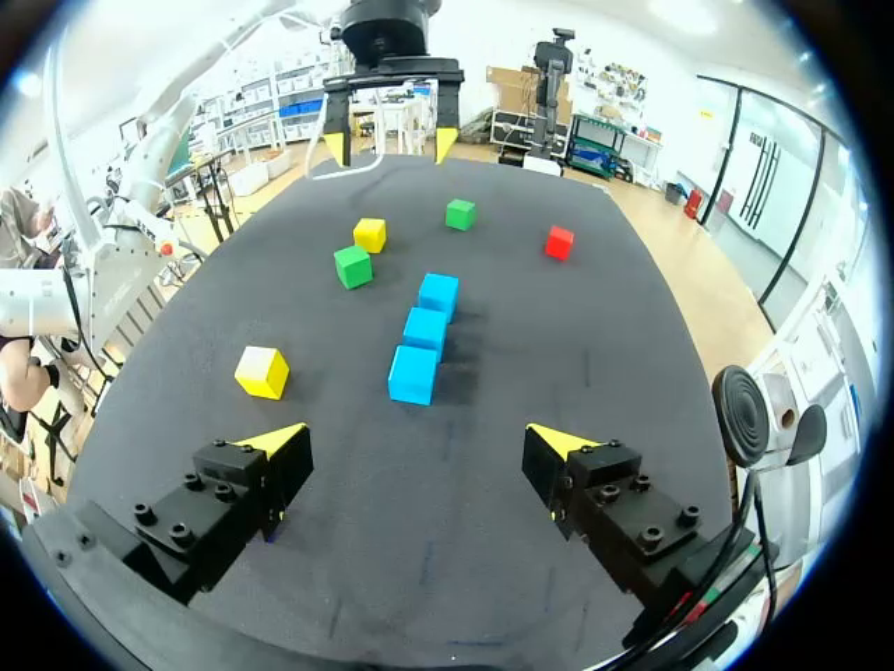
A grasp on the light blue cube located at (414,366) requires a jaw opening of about 30 millimetres.
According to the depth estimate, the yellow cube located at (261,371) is 191 millimetres from the camera.
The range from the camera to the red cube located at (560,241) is 329 millimetres.
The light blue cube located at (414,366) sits 201 millimetres from the camera.
